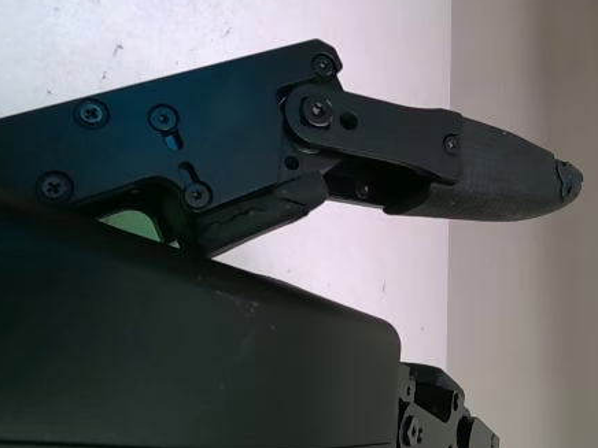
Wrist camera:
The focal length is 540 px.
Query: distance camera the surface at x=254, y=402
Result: 70 mm
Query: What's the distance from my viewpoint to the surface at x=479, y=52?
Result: 808 mm
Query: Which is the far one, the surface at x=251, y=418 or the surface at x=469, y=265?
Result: the surface at x=469, y=265
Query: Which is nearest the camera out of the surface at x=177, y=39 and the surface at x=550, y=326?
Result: the surface at x=177, y=39
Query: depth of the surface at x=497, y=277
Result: 701 mm
